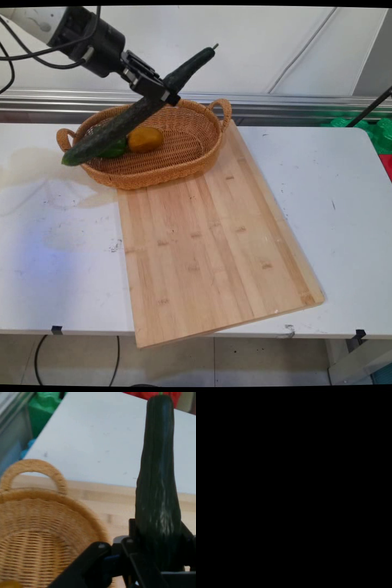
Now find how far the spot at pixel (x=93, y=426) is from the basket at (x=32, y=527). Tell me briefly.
They're about 30.8 centimetres apart.

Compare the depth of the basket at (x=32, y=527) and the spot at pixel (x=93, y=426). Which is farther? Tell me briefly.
The spot at pixel (x=93, y=426) is more distant.

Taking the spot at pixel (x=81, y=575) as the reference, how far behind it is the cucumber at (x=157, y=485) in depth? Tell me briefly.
I'd say 4.2 centimetres.

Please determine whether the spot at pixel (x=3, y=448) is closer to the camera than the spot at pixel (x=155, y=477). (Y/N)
N.

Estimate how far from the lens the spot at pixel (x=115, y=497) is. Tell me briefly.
It's about 51.4 centimetres away.

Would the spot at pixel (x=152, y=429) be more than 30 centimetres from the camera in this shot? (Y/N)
N.

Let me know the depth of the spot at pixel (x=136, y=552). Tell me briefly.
About 12.3 centimetres from the camera.

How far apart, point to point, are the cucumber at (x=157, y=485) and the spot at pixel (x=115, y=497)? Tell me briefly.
They're about 36.5 centimetres apart.

